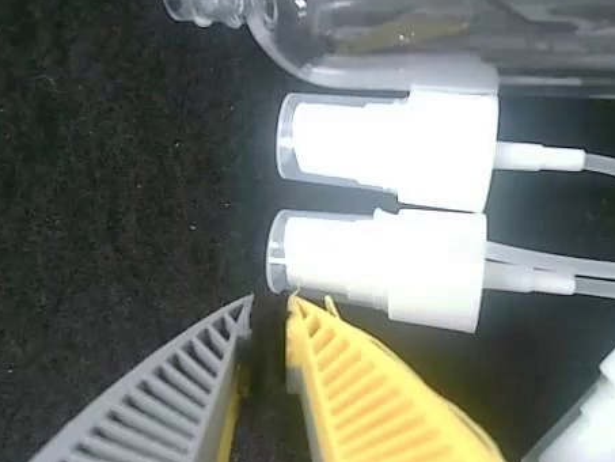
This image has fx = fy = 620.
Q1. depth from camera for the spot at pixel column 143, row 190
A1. Maybe 0.143 metres.

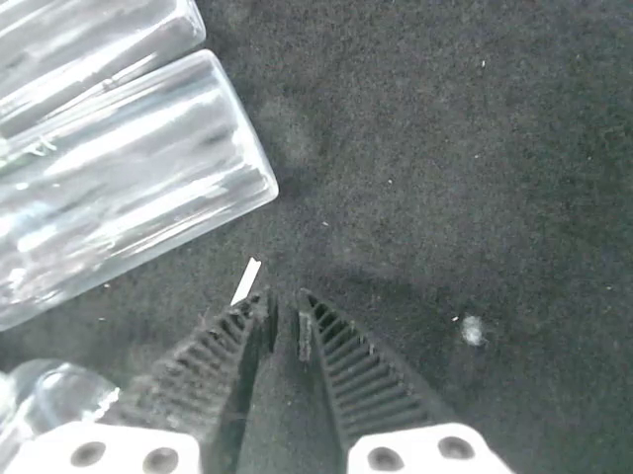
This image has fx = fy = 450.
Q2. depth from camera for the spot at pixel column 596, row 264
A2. Maybe 0.140 metres.

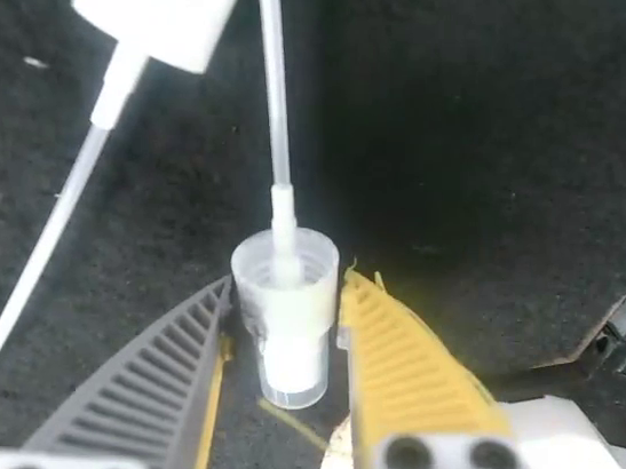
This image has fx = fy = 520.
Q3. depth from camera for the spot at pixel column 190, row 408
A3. Maybe 0.091 metres.

